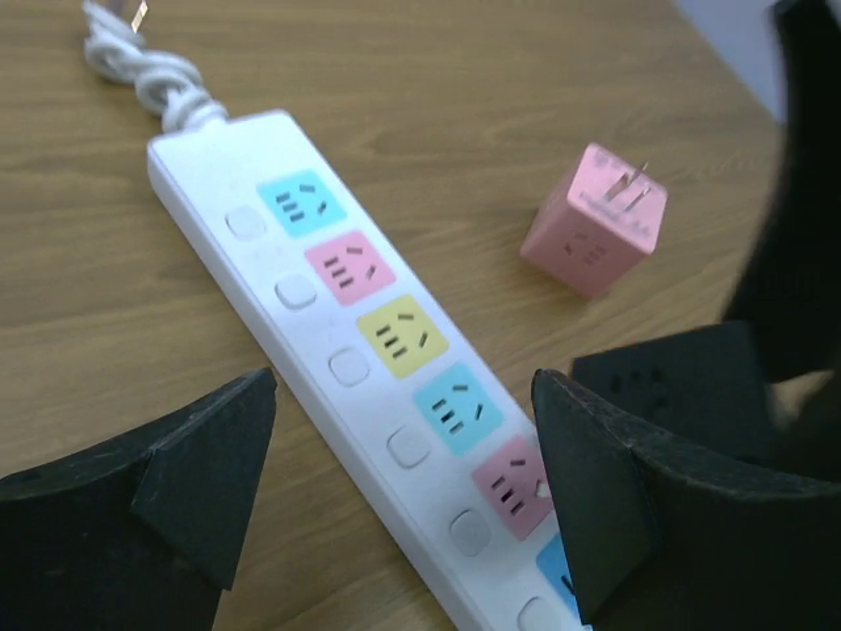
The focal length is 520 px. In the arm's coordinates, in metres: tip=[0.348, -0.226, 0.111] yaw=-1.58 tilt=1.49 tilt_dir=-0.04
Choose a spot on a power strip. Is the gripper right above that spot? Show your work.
Power strip: pixel (430, 437)
Spot straight below the gripper: (346, 462)
Offset right in the picture ≈ 0.033 m
Offset up in the picture ≈ 0.011 m
Picture right, in the arm's axes = (cos(yaw), sin(yaw)) = (cos(-1.58), sin(-1.58)) = (-0.009, -1.000)
Picture up, in the arm's axes = (-sin(yaw), cos(yaw)) = (1.000, -0.009)
Move = offset right × picture right + offset up × picture up = 0.033 × (-0.009, -1.000) + 0.011 × (1.000, -0.009) = (0.011, -0.033) m
New position = tip + move = (0.348, -0.226) + (0.011, -0.033) = (0.359, -0.259) m
Distance to move = √(0.011² + (-0.033)²) = 0.035 m
Lined up (within 0.02 m)? 0.035 ≥ 0.02, so no
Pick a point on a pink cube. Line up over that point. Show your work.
Pink cube: pixel (597, 224)
Spot straight below the gripper: (346, 462)
Offset right in the picture ≈ 0.123 m
Offset up in the picture ≈ 0.136 m
Picture right, in the arm's axes = (cos(yaw), sin(yaw)) = (cos(-1.58), sin(-1.58)) = (-0.009, -1.000)
Picture up, in the arm's axes = (-sin(yaw), cos(yaw)) = (1.000, -0.009)
Move = offset right × picture right + offset up × picture up = 0.123 × (-0.009, -1.000) + 0.136 × (1.000, -0.009) = (0.135, -0.124) m
New position = tip + move = (0.348, -0.226) + (0.135, -0.124) = (0.483, -0.350) m
Distance to move = √(0.135² + (-0.124)²) = 0.183 m
Lined up before moving (within 0.02 m)? 0.183 ≥ 0.02, so no
